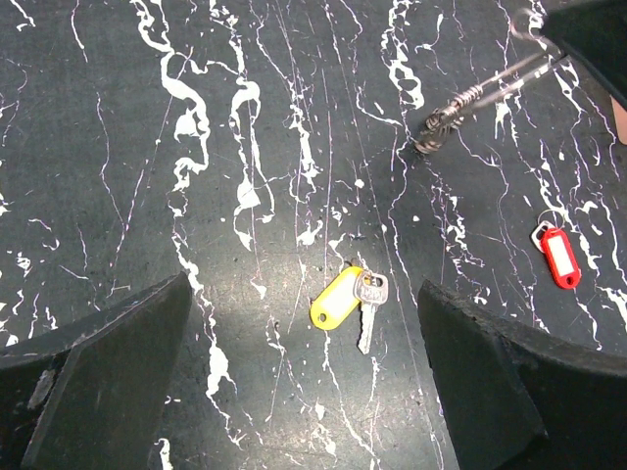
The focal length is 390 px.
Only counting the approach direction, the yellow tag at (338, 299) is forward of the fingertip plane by 4.9 centimeters.
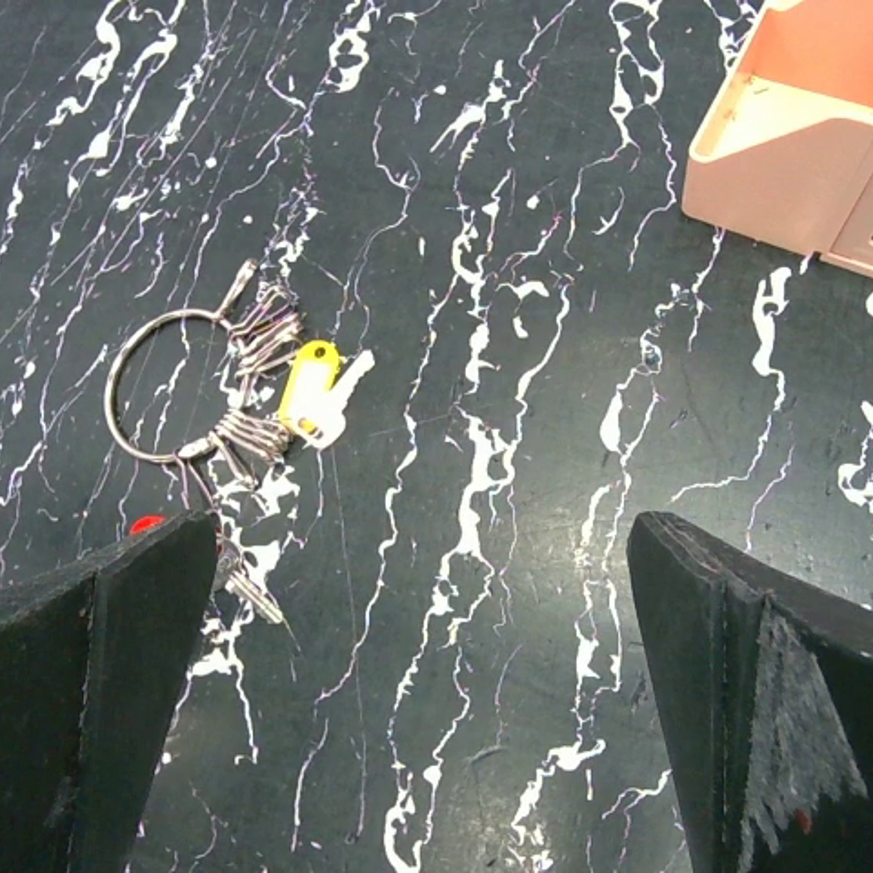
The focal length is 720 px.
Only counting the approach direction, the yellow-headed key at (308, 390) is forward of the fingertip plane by 16.2 centimeters.
